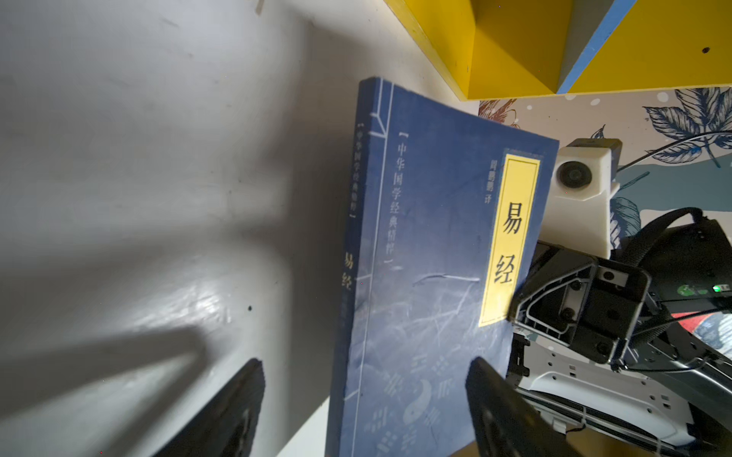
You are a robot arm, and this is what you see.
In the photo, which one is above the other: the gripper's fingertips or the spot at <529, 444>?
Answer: the gripper's fingertips
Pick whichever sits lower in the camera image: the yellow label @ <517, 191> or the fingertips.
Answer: the fingertips
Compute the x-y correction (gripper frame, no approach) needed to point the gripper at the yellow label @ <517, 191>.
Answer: right 90 mm / up 36 mm
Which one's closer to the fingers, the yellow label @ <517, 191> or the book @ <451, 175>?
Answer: book
